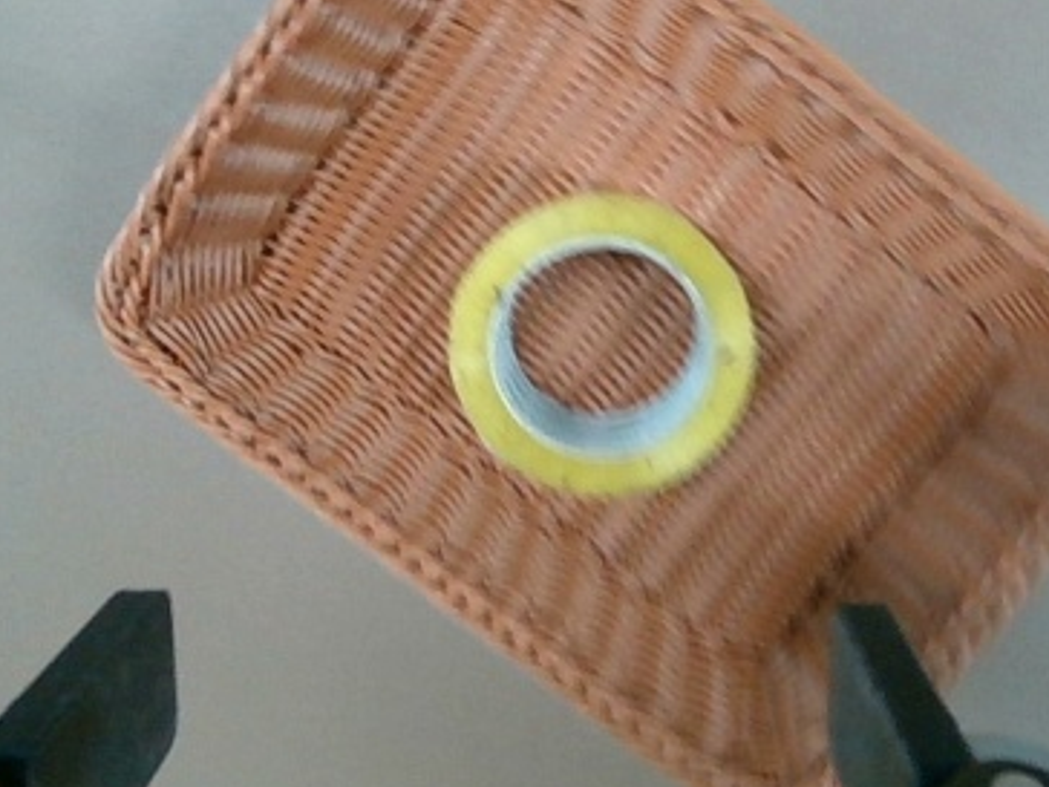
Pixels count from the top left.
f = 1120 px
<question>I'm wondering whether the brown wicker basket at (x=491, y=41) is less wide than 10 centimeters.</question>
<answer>Nope</answer>
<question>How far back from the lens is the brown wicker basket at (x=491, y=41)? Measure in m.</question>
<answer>0.452 meters from the camera.</answer>
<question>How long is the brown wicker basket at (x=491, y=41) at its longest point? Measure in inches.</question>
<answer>My estimate is 13.5 inches.</answer>
